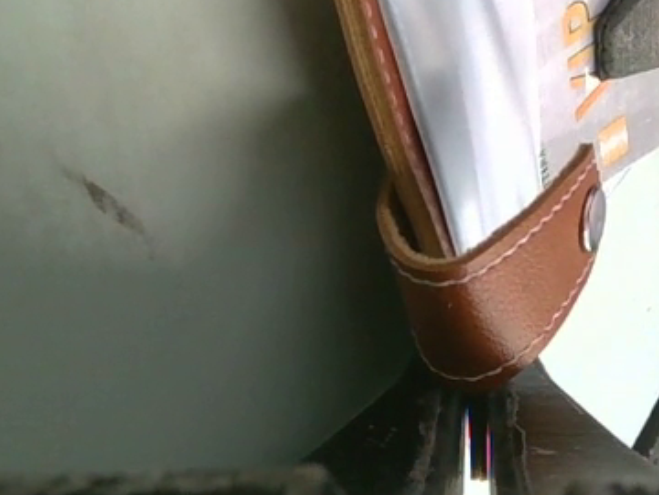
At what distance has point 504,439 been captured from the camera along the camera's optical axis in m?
0.086

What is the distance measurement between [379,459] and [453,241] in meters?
0.037

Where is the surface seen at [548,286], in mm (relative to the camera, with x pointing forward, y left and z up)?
(108, -31, -6)

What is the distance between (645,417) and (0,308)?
283 mm

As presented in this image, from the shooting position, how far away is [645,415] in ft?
0.998

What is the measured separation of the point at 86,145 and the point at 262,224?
0.028m

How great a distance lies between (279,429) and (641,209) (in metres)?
0.185

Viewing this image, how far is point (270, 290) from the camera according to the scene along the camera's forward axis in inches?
4.23

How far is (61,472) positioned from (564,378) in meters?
0.156

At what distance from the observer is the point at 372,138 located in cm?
12.2

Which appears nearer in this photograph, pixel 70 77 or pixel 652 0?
pixel 70 77

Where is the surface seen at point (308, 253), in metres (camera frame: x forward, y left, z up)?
(0.113, 0.002, -0.001)

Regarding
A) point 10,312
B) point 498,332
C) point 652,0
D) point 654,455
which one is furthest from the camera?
point 654,455

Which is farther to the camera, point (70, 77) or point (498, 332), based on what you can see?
point (498, 332)

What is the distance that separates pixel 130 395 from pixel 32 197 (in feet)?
0.082

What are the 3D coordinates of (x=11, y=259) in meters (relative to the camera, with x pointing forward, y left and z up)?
(0.078, 0.028, -0.001)

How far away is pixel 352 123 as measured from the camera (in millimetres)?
117

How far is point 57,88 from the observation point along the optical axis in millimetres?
79

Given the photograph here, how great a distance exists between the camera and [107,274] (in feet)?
0.286

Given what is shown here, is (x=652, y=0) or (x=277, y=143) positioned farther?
(x=652, y=0)

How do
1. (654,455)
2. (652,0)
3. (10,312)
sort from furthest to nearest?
(654,455), (652,0), (10,312)

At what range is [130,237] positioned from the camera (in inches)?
3.48

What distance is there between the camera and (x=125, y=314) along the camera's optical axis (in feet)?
0.293
